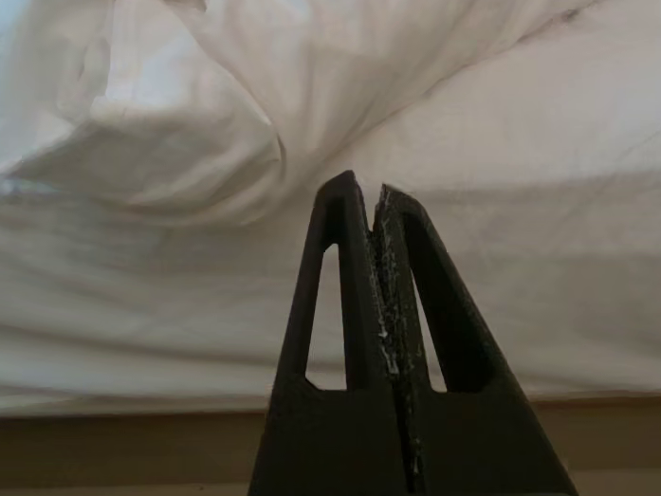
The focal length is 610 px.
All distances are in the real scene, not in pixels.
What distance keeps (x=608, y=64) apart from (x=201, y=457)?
672mm

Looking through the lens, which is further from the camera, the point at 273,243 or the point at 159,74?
the point at 273,243

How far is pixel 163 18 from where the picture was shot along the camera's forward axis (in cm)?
33.2

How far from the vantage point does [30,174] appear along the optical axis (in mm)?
311

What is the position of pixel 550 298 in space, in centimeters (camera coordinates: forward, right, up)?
(47.9, 17.0, -3.9)

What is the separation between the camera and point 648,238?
0.454 m

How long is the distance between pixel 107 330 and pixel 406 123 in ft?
0.951

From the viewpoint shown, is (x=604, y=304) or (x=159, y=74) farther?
(x=604, y=304)

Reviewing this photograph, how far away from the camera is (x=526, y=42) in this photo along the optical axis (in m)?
0.503

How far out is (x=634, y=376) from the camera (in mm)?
541

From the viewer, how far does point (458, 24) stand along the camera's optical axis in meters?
0.429

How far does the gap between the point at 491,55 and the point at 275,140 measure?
228 millimetres

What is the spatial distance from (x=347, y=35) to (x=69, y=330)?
1.066 ft

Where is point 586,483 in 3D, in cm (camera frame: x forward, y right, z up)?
(82.1, 33.9, -31.1)

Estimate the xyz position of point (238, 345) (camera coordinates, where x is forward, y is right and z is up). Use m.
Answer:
(0.510, -0.076, -0.080)

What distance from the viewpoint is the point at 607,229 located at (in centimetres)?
44.9

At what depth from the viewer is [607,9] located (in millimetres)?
567

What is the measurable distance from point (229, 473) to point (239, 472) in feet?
0.050

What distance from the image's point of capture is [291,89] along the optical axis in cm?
35.5

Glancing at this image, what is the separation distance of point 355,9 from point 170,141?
150 mm
